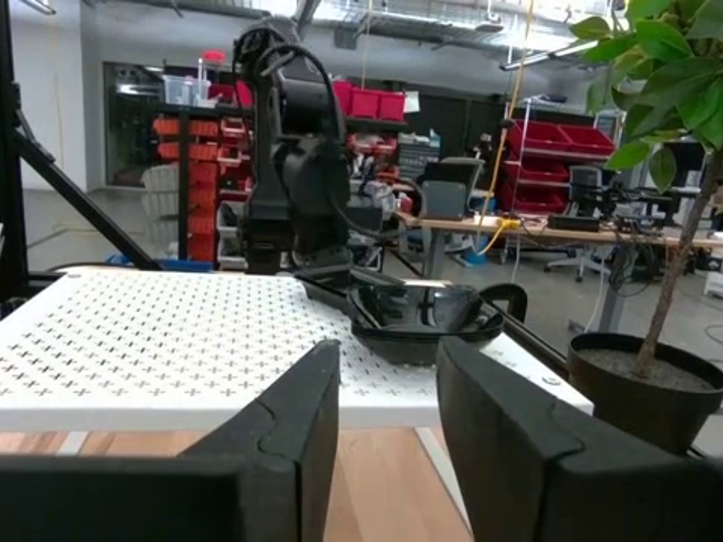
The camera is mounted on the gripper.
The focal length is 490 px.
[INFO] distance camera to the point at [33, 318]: 271 millimetres.
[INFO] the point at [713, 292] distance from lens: 3773 millimetres.
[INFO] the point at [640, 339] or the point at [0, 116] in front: The point at [640, 339].
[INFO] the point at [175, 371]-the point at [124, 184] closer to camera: The point at [175, 371].
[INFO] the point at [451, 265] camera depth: 3349 millimetres.
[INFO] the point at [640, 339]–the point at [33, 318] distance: 512 millimetres.
